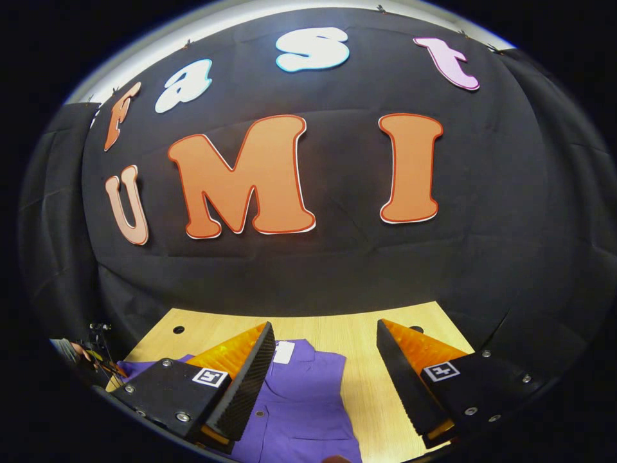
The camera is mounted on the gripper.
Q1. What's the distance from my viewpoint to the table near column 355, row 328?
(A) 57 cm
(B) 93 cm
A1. A

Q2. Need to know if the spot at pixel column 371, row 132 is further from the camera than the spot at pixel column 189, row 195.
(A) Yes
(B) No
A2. B

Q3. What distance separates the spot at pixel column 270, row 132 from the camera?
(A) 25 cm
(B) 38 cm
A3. B

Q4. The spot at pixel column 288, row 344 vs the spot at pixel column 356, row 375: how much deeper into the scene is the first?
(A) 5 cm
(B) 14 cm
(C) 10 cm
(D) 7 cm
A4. B

